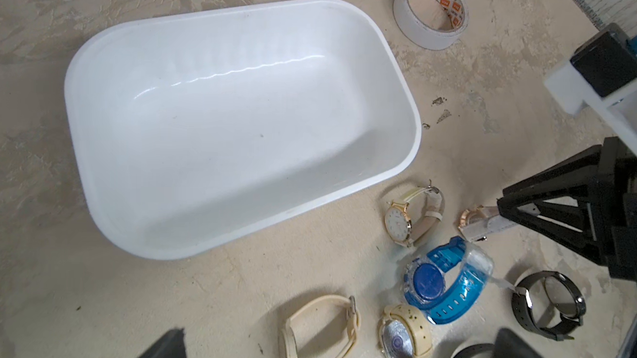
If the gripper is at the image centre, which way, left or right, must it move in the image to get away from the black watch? Left
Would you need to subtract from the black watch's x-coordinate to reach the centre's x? Yes
